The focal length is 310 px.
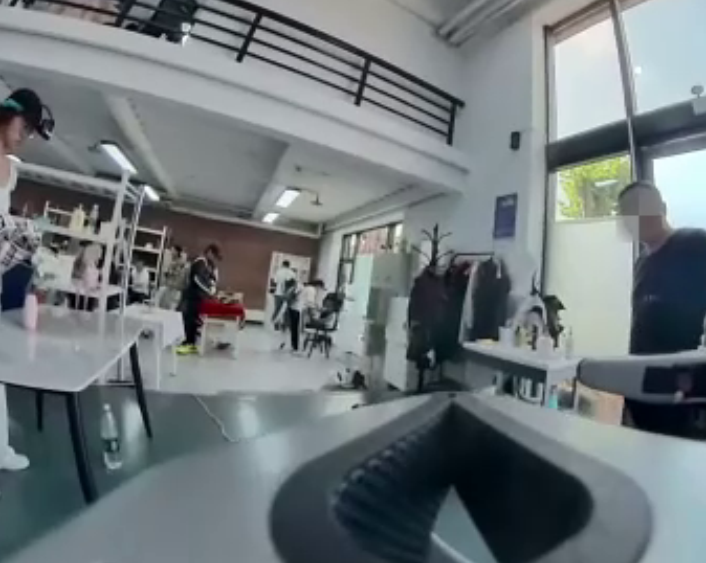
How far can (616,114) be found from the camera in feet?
6.289

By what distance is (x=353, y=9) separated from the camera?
120.58 inches

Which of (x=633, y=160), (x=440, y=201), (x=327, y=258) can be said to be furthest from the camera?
(x=327, y=258)

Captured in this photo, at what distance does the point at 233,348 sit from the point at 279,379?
138.2 cm

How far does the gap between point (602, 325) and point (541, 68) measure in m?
2.809

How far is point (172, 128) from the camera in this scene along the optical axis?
3489mm

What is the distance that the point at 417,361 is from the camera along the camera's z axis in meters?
2.644

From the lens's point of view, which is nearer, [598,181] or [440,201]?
[598,181]

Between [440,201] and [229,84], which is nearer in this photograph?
[229,84]

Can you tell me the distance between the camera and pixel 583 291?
220.9cm

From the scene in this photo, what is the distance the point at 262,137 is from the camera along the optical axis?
3.445 m

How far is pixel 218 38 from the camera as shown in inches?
101.71

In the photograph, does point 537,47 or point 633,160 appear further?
point 537,47

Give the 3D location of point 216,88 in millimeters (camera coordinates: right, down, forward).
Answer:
(-1232, -1553, 2429)

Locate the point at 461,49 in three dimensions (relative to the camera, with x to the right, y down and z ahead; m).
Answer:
(1.389, -3.375, 3.653)

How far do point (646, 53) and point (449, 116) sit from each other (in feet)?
7.985

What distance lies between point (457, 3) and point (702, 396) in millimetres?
5404

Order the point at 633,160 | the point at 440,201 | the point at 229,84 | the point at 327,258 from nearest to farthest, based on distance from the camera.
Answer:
the point at 633,160
the point at 229,84
the point at 440,201
the point at 327,258

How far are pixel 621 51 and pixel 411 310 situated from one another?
3.176 meters

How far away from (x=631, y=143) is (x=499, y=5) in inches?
96.84

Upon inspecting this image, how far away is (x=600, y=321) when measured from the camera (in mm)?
2043

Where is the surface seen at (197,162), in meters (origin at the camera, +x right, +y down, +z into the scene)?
(-2.328, -1.651, 4.473)

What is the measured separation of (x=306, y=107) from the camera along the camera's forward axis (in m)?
2.680
